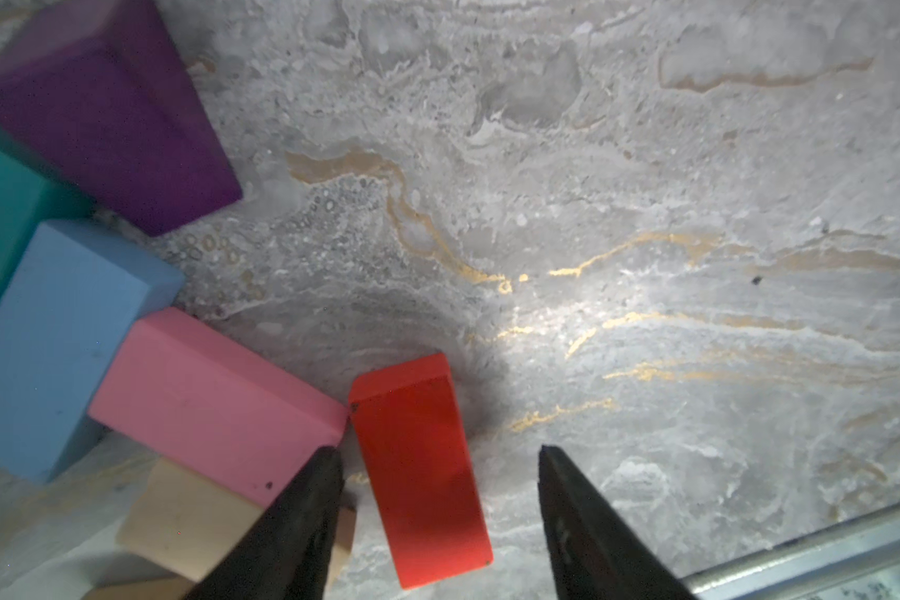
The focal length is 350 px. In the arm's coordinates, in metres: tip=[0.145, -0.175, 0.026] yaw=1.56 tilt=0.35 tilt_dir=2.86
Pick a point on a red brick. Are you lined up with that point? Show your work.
Red brick: at (418, 472)
Spot straight below the gripper: (439, 455)
Error right in the image ≈ -0.006 m
Error up in the image ≈ -0.005 m
Image right, in the arm's axes = (cos(yaw), sin(yaw)) = (cos(1.56), sin(1.56)) = (0.011, 1.000)
Image up, in the arm's axes = (-sin(yaw), cos(yaw)) = (-1.000, 0.011)
Move = error right × image right + error up × image up = -0.006 × (0.011, 1.000) + (-0.005) × (-1.000, 0.011) = (0.005, -0.006) m
Goal = tip + move = (0.145, -0.175) + (0.005, -0.006) = (0.150, -0.181) m
Distance to move = √(0.005² + (-0.006)²) = 0.008 m
Lined up (within 0.02 m)? 0.008 < 0.02, so yes
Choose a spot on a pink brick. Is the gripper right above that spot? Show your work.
Pink brick: at (218, 407)
Spot straight below the gripper: (439, 455)
Error right in the image ≈ -0.059 m
Error up in the image ≈ 0.015 m
Image right, in the arm's axes = (cos(yaw), sin(yaw)) = (cos(1.56), sin(1.56)) = (0.011, 1.000)
Image up, in the arm's axes = (-sin(yaw), cos(yaw)) = (-1.000, 0.011)
Move = error right × image right + error up × image up = -0.059 × (0.011, 1.000) + 0.015 × (-1.000, 0.011) = (-0.016, -0.059) m
Goal = tip + move = (0.145, -0.175) + (-0.016, -0.059) = (0.129, -0.234) m
Distance to move = √((-0.016)² + (-0.059)²) = 0.061 m
Lined up (within 0.02 m)? 0.061 ≥ 0.02, so no
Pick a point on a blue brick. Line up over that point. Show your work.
Blue brick: at (55, 341)
Spot straight below the gripper: (439, 455)
Error right in the image ≈ -0.096 m
Error up in the image ≈ 0.034 m
Image right, in the arm's axes = (cos(yaw), sin(yaw)) = (cos(1.56), sin(1.56)) = (0.011, 1.000)
Image up, in the arm's axes = (-sin(yaw), cos(yaw)) = (-1.000, 0.011)
Move = error right × image right + error up × image up = -0.096 × (0.011, 1.000) + 0.034 × (-1.000, 0.011) = (-0.035, -0.096) m
Goal = tip + move = (0.145, -0.175) + (-0.035, -0.096) = (0.110, -0.271) m
Distance to move = √((-0.035)² + (-0.096)²) = 0.102 m
Lined up to begin with (within 0.02 m)? 0.102 ≥ 0.02, so no
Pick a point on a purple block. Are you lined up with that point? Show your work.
Purple block: at (109, 101)
Spot straight below the gripper: (439, 455)
Error right in the image ≈ -0.070 m
Error up in the image ≈ 0.086 m
Image right, in the arm's axes = (cos(yaw), sin(yaw)) = (cos(1.56), sin(1.56)) = (0.011, 1.000)
Image up, in the arm's axes = (-sin(yaw), cos(yaw)) = (-1.000, 0.011)
Move = error right × image right + error up × image up = -0.070 × (0.011, 1.000) + 0.086 × (-1.000, 0.011) = (-0.087, -0.069) m
Goal = tip + move = (0.145, -0.175) + (-0.087, -0.069) = (0.058, -0.244) m
Distance to move = √((-0.087)² + (-0.069)²) = 0.111 m
Lined up (within 0.02 m)? 0.111 ≥ 0.02, so no
